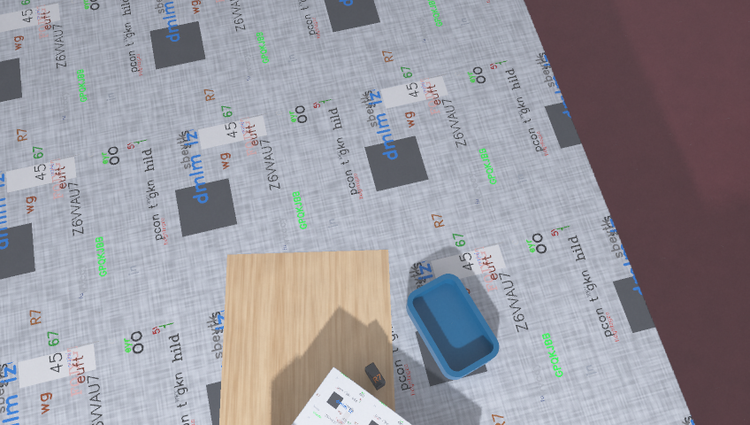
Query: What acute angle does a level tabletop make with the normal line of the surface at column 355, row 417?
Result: 90 deg
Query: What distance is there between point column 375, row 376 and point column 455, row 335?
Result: 145 mm
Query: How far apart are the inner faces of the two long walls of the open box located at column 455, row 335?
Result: 74 mm
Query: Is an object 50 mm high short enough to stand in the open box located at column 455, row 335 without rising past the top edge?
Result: nope
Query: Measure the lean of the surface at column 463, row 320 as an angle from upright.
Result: 90 deg
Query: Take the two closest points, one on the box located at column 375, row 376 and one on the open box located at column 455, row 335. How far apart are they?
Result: 83 mm
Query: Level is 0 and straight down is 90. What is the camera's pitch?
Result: 69 deg
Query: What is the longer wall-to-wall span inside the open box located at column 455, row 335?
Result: 126 mm
